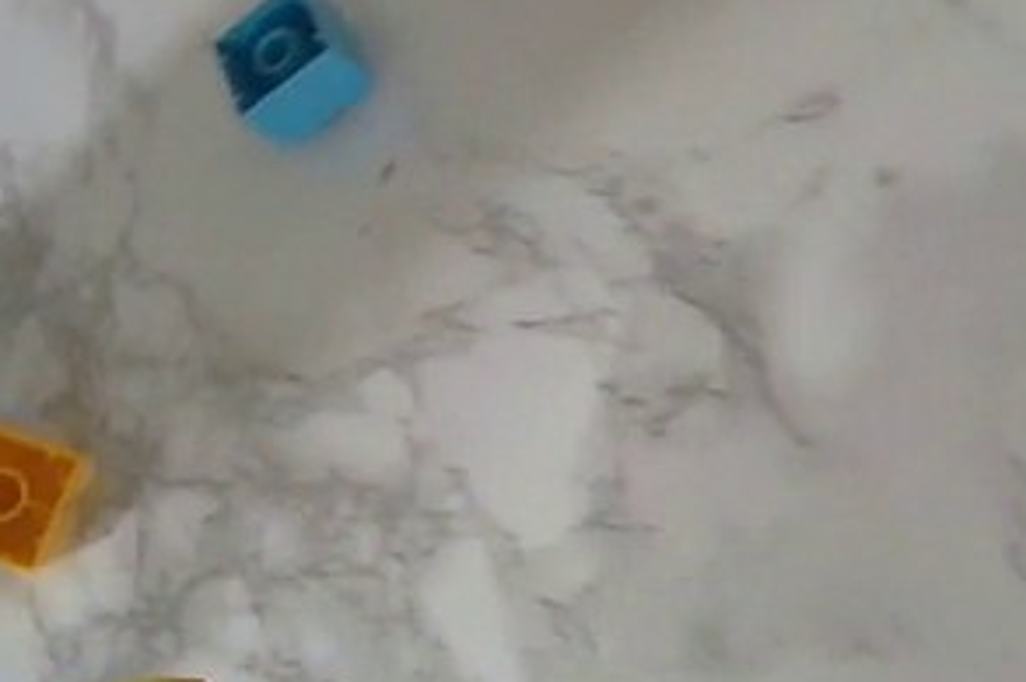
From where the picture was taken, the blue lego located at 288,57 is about 0.36 m away.
